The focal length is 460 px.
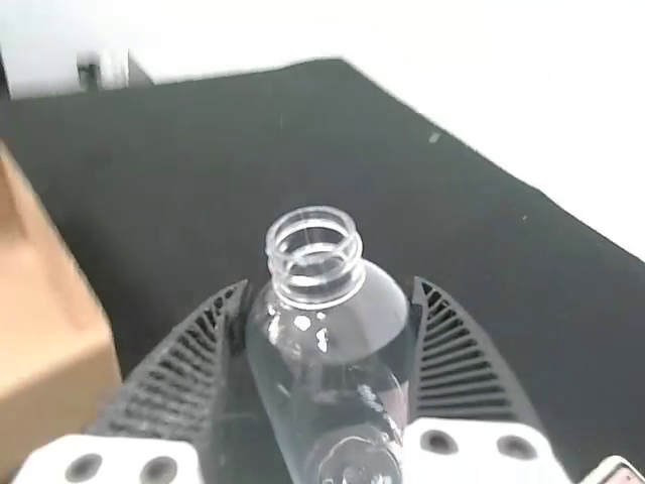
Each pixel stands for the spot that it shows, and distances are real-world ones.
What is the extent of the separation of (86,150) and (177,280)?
0.14 m

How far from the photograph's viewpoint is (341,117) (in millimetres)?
433

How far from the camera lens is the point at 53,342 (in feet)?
0.71

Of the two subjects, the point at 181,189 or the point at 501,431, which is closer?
the point at 501,431

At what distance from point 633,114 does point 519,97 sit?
95 millimetres

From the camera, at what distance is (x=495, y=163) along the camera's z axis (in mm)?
422

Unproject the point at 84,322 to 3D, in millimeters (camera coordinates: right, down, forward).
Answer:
(-103, 38, 203)

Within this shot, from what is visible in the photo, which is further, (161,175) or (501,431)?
(161,175)

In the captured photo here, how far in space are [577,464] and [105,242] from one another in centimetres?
27.5

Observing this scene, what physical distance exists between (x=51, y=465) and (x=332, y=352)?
57 mm

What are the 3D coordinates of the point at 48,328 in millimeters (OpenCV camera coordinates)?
(-130, 45, 223)

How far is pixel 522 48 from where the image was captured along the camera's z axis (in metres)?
0.41

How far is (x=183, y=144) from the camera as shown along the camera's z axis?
0.36 metres

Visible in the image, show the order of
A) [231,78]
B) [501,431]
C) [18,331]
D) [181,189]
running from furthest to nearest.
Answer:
[231,78]
[181,189]
[18,331]
[501,431]

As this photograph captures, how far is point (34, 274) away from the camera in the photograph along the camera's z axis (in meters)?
0.24

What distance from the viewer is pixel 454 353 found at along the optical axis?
0.328 feet

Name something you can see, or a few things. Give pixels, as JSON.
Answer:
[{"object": "bare-necked bottle", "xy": [323, 334]}]

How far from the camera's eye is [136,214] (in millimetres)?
293
